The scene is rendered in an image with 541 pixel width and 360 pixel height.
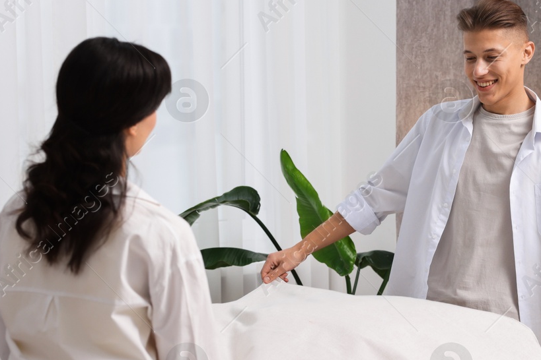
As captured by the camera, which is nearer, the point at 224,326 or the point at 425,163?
the point at 224,326

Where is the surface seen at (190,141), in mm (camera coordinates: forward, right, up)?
(3099, -264, 127)

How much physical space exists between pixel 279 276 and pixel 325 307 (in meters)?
0.54

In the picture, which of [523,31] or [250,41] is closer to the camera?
[523,31]

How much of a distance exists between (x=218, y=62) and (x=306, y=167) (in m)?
0.52

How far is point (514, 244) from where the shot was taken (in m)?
2.19

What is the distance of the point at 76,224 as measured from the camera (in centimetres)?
120

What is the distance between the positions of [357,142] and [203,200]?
71cm

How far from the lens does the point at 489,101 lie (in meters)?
2.29

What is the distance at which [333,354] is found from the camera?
1.55 meters

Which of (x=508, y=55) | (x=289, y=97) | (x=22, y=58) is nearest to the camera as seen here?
(x=508, y=55)

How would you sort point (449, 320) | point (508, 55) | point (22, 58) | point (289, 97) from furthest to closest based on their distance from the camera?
point (289, 97) → point (22, 58) → point (508, 55) → point (449, 320)

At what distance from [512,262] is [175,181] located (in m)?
1.27

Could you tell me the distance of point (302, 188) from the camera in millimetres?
2912

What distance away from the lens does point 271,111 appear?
329 centimetres

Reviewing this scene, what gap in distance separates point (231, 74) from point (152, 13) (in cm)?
34

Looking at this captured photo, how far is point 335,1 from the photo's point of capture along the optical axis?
3.42m

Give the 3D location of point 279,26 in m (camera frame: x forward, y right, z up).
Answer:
(3.29, 0.03, 0.54)

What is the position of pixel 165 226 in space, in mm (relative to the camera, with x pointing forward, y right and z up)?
(1217, -137, -61)

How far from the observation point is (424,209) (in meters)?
2.36

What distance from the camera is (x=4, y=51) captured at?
2.71 m

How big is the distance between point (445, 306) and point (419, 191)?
2.04 ft
